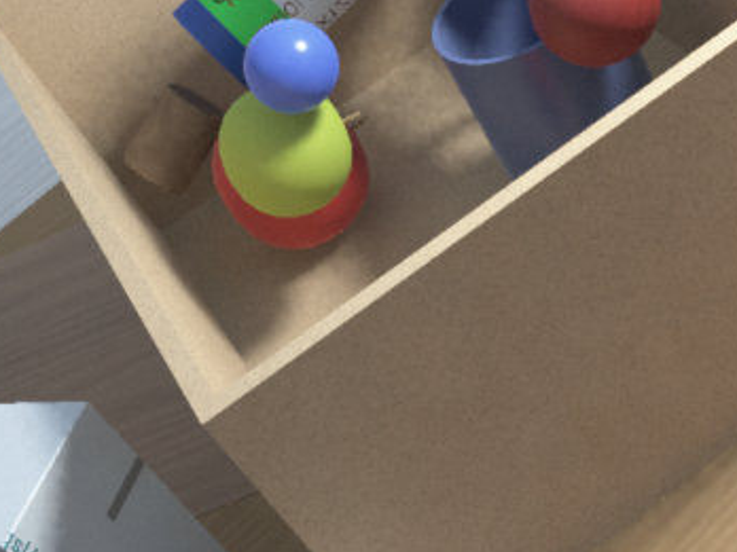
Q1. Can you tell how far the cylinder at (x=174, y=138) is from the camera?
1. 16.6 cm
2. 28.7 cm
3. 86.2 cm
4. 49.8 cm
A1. 3.

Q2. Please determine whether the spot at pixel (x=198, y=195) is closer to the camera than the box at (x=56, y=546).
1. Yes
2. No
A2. 2.

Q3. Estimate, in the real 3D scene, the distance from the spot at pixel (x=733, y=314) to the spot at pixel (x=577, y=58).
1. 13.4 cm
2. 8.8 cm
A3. 1.

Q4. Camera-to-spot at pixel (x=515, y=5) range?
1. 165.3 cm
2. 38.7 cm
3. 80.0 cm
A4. 3.

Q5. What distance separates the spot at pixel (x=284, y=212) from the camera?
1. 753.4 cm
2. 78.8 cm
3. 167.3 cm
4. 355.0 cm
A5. 2.

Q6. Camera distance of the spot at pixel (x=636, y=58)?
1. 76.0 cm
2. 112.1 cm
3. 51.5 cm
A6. 1.

